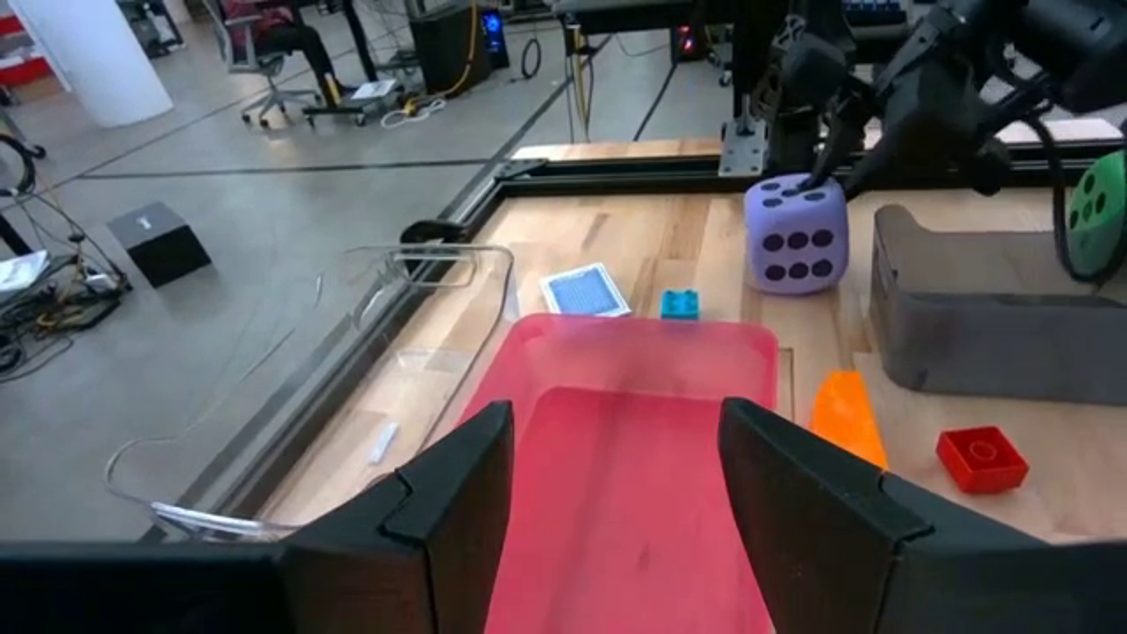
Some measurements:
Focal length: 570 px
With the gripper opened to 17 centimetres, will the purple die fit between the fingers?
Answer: yes
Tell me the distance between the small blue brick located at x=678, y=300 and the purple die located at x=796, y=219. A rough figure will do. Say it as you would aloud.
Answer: eleven centimetres
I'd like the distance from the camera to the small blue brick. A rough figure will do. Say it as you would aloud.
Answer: forty-nine centimetres
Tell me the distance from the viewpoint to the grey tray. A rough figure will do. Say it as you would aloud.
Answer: thirty-five centimetres
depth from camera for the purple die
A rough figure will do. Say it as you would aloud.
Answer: forty-five centimetres
